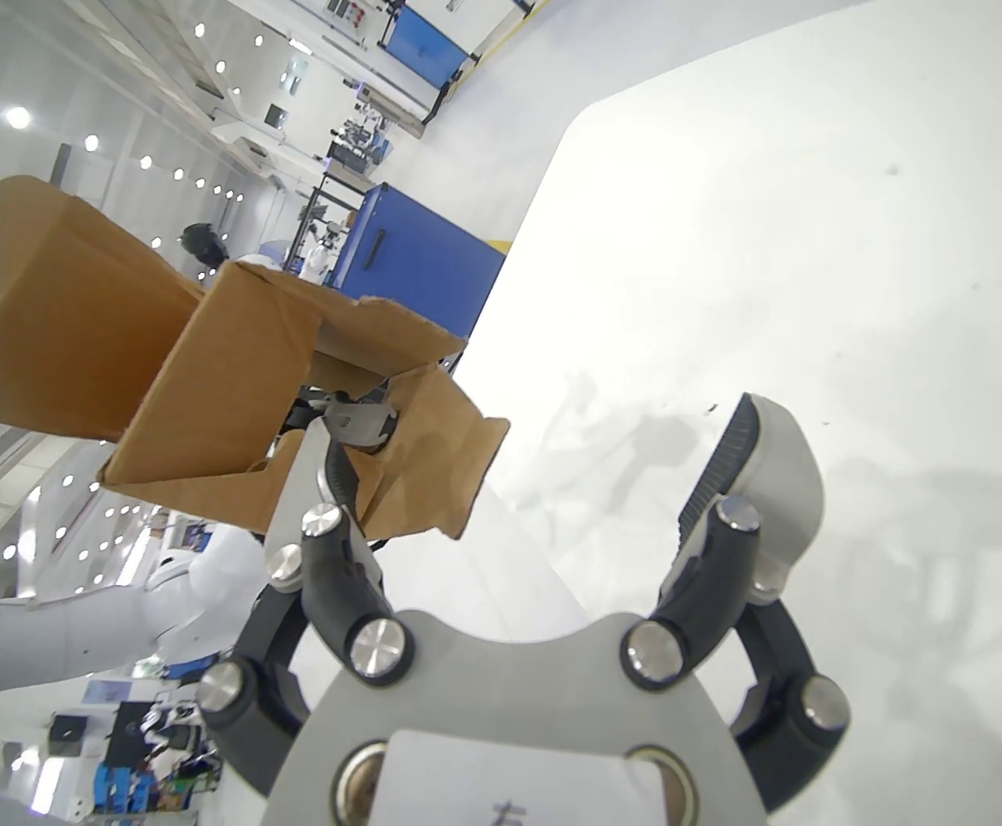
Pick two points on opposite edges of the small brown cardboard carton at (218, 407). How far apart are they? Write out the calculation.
Physical size ≈ 8.8 cm
Edges: (184, 511), (266, 268)
Apparent size = √((266 - 184)² + (511 - 268)²) = 256 px
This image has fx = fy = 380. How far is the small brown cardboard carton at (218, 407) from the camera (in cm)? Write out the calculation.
Distance from the camera = focal length × physical size / apparent size = 380 × 8.8 / 256 = 13.1 cm
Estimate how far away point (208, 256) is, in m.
2.074
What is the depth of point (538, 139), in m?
2.357
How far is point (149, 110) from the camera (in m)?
4.251
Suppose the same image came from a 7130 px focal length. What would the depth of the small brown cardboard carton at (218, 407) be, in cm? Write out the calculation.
Distance from the camera = focal length × physical size / apparent size = 7130 × 8.8 / 256 = 245.1 cm
